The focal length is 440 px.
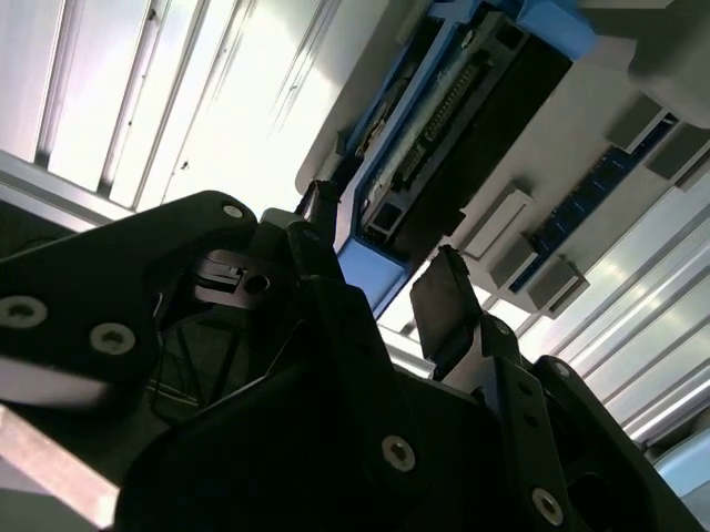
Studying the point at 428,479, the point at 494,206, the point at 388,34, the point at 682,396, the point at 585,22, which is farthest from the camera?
the point at 682,396

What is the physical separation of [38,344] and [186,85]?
9.31 inches

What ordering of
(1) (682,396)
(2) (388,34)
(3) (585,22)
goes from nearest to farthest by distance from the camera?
(3) (585,22) < (2) (388,34) < (1) (682,396)

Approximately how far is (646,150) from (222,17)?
0.242 meters

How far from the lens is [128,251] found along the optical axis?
78 mm

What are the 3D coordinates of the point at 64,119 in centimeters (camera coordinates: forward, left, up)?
(26.5, 17.5, 8.8)

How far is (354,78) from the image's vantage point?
0.250 m

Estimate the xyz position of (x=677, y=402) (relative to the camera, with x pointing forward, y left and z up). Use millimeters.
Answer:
(390, -291, -125)

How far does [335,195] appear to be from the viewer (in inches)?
5.62

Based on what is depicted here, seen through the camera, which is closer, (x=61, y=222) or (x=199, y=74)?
(x=199, y=74)

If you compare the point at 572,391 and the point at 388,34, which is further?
the point at 388,34

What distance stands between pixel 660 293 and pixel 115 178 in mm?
397

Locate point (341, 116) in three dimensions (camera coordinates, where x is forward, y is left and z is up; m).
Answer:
(0.261, 0.007, 0.087)

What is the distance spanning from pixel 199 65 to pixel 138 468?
9.72 inches

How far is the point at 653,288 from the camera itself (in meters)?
0.328

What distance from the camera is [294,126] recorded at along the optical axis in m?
0.267

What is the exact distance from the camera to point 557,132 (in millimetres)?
259

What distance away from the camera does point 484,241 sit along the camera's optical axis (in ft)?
0.950

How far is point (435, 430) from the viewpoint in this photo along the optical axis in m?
0.081

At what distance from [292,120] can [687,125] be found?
0.233 metres

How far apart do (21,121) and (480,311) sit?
0.294 metres

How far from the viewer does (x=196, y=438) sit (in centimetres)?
6.2
